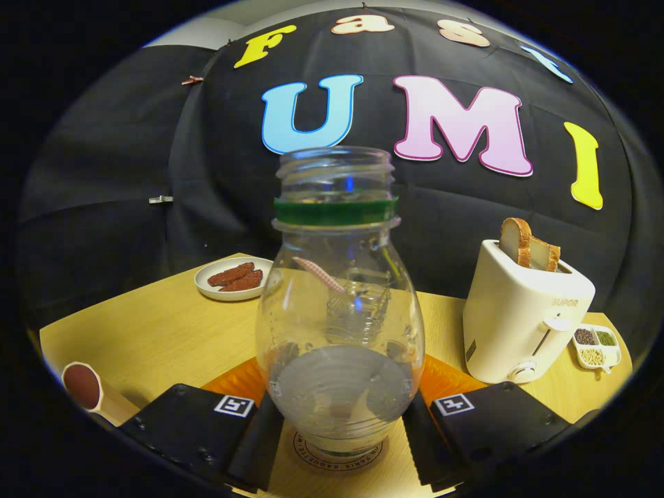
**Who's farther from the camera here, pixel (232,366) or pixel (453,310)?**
pixel (453,310)

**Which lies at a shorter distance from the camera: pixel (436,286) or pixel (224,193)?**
pixel (436,286)

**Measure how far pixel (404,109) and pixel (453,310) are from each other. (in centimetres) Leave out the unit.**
53.8

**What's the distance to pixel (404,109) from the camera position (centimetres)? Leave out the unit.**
43.6

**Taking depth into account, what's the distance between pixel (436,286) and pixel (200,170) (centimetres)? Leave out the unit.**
99.4

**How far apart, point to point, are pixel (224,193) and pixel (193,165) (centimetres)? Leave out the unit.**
26.4

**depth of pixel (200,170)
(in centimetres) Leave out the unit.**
79.3

